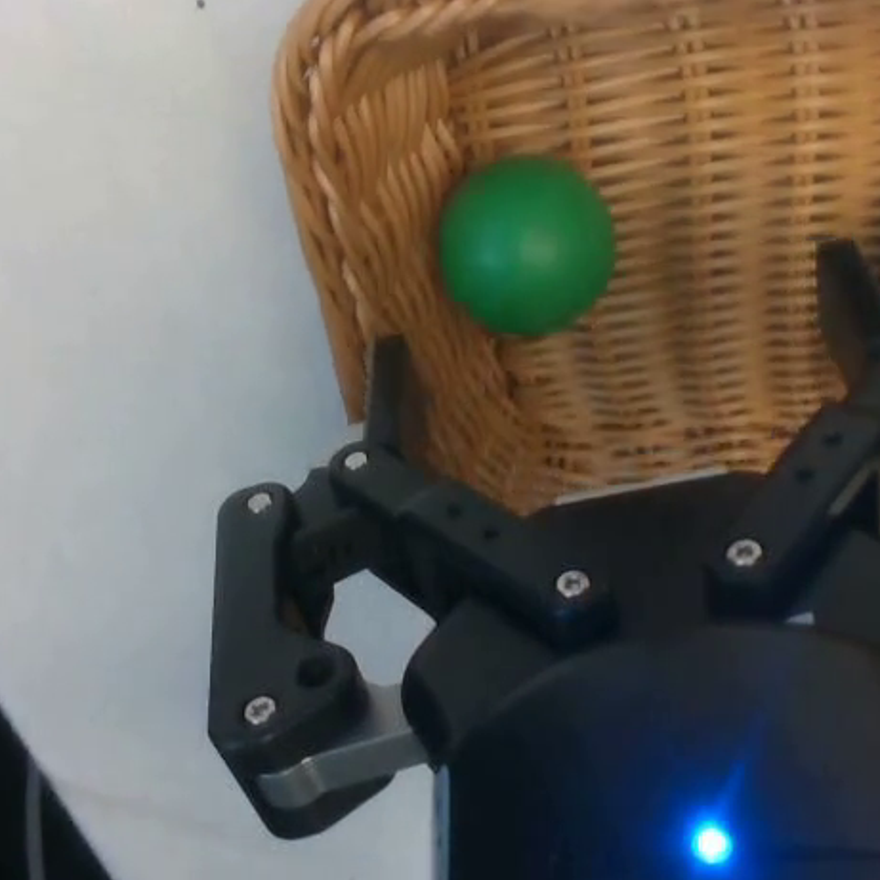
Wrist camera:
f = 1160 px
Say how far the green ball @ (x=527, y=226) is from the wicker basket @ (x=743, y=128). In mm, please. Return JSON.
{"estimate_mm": 62}
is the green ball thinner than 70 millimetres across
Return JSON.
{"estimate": true}
